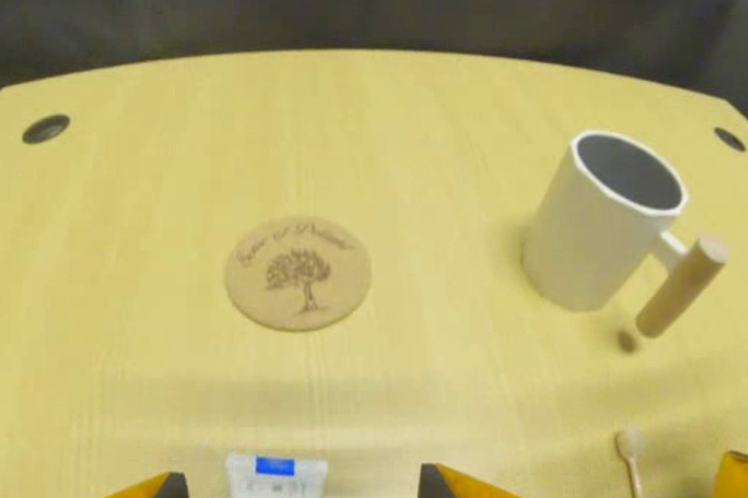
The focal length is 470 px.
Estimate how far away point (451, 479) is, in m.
0.13
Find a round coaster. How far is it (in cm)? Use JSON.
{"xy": [300, 259], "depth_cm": 33.4}
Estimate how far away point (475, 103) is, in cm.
49.8
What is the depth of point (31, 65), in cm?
63.1
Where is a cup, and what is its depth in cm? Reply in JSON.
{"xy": [615, 200], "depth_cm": 22.4}
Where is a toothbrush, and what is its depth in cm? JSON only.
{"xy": [628, 435], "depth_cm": 23.2}
